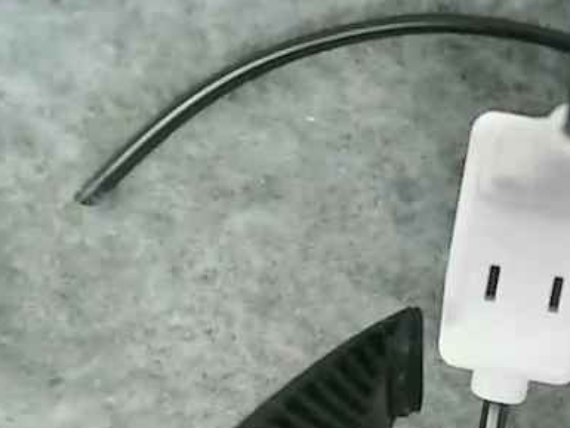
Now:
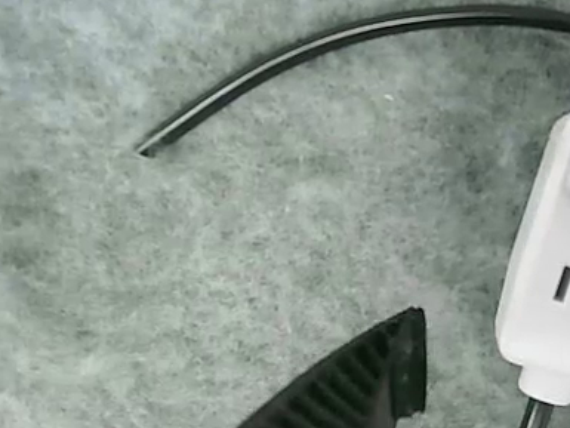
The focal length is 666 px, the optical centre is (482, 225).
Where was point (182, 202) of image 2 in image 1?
[129, 244]
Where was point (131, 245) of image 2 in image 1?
[87, 291]
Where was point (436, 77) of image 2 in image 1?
[353, 94]
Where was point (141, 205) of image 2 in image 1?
[90, 252]
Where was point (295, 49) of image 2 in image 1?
[212, 83]
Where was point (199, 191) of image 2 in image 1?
[143, 232]
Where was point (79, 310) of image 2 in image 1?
[47, 360]
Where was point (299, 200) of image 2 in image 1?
[240, 230]
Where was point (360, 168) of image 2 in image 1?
[294, 191]
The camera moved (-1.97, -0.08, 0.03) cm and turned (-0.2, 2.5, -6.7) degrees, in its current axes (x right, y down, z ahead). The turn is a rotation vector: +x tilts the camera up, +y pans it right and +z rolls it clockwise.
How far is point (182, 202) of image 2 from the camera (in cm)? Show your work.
Same point in image 1: (129, 244)
Lens distortion: small
Without the rotation = (129, 244) rotated by (0.2, -2.5, 6.7) degrees = (91, 198)
Parallax in x = 91 - 182 = -91 px
Pixels from centre = 91 - 482 = -391 px
Depth = (focal length * move right - pixels from centre * move ahead) / parallax = (666 * (-1.97) - (-391) * 0.03) / (-91) = (-1312.02 - (-11.73)) / (-91) = -1300.29 / (-91) = 14.3 cm
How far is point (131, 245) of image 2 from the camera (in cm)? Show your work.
Same point in image 1: (87, 291)
Lens distortion: small
Without the rotation = (87, 291) rotated by (0.2, -2.5, 6.7) degrees = (42, 241)
Parallax in x = 42 - 131 = -89 px
Pixels from centre = 42 - 482 = -440 px
Depth = (focal length * move right - pixels from centre * move ahead) / parallax = (666 * (-1.97) - (-440) * 0.03) / (-89) = (-1312.02 - (-13.2)) / (-89) = -1298.82 / (-89) = 14.6 cm
